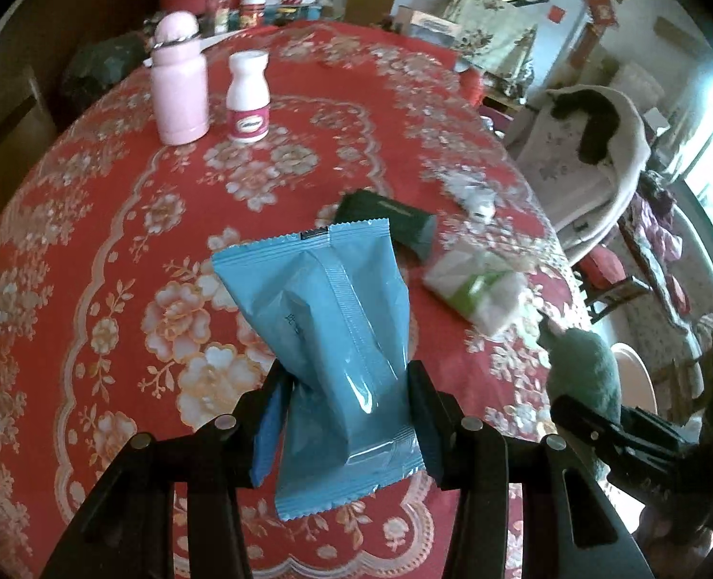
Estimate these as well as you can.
estimated depth of the white pill bottle seen at (248, 96) (millimetres): 247
the pink flask seen at (179, 81) range from camera (millimetres): 207
closer to camera (the surface at (339, 115) vs the surface at (265, 192)): surface at (265, 192)
the surface at (521, 197) vs the surface at (453, 344) nearer: surface at (453, 344)
the surface at (521, 197) → the white pill bottle seen at (248, 96) length (millimetres): 382
direct distance the pink flask seen at (179, 81)–the surface at (195, 65) (millimetres): 24
the surface at (253, 256) depth (from camera) (millimetres): 111
